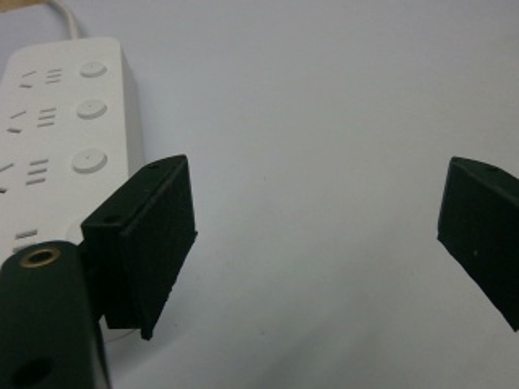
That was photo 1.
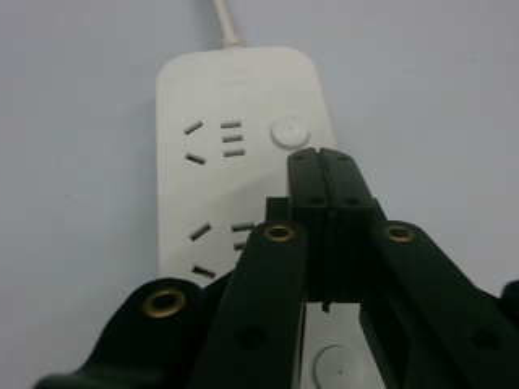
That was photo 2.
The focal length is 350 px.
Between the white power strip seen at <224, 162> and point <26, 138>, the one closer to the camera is the white power strip seen at <224, 162>.
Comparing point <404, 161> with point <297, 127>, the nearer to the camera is point <297, 127>.
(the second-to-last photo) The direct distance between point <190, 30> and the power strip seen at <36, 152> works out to 208mm.
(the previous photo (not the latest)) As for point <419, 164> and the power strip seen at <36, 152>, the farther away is point <419, 164>.
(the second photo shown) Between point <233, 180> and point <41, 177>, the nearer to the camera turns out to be point <233, 180>.
